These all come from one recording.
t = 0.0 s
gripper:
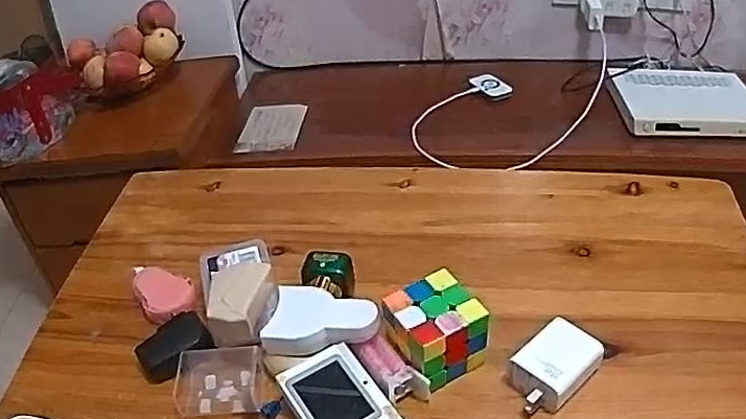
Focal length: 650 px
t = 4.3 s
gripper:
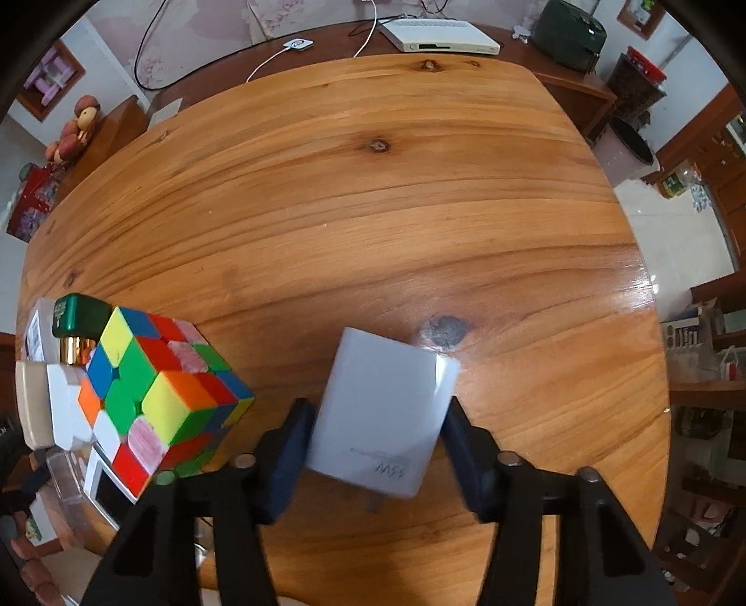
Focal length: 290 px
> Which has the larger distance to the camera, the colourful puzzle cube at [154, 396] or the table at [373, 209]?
the table
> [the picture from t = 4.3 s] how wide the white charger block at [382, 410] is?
approx. 0.042 m
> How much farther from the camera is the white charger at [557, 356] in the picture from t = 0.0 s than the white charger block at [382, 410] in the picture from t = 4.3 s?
0.345 m
